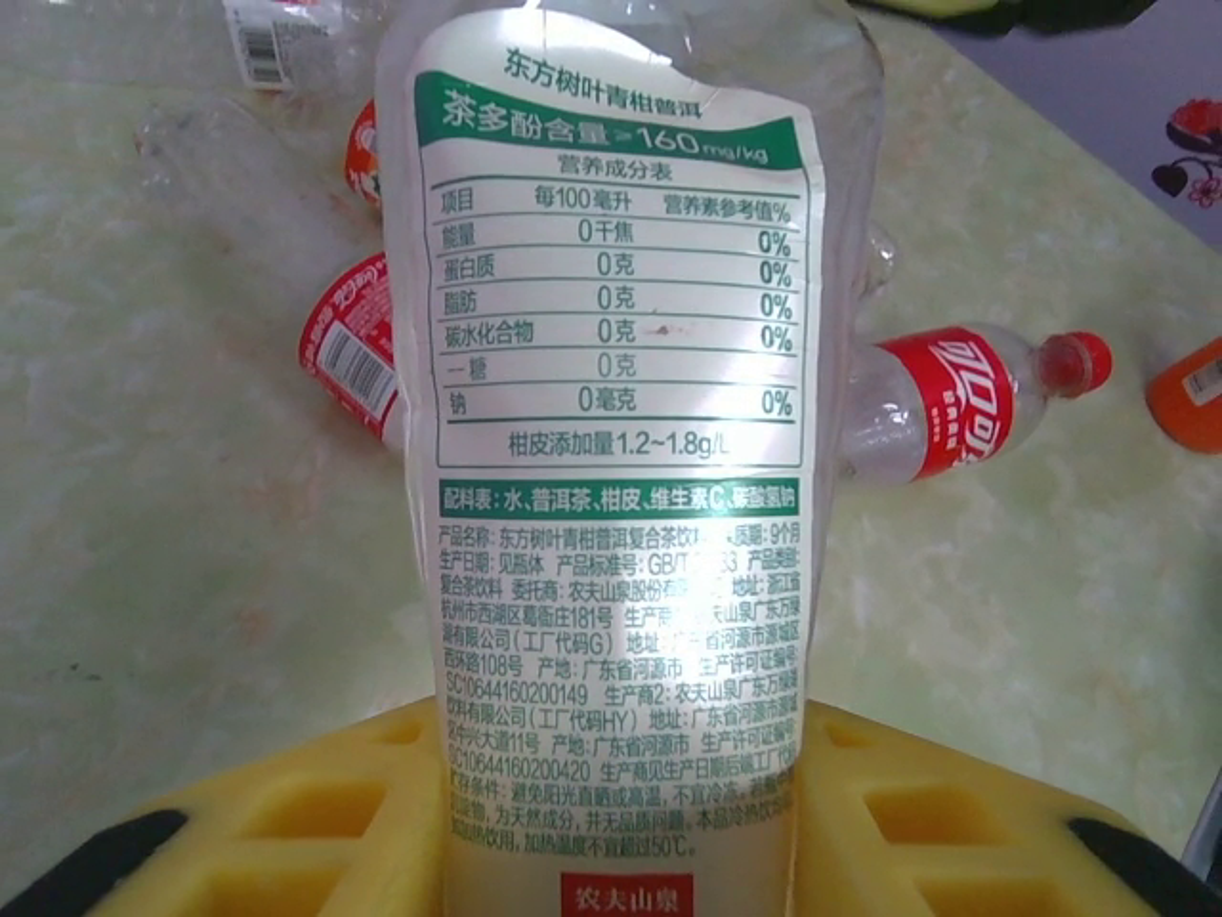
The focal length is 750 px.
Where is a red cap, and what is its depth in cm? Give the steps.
Location: (1075, 362)
Opposite edges: (1069, 332), (1081, 394)
Size in the image = √((1081 - 1069)² + (394 - 332)²) = 63 px
True size ≈ 2.9 cm
Depth = focal length · true size / size in the image = 750 · 2.9 / 63 = 34.5 cm
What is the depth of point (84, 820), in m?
0.232
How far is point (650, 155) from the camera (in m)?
0.073
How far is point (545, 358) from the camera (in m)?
0.069
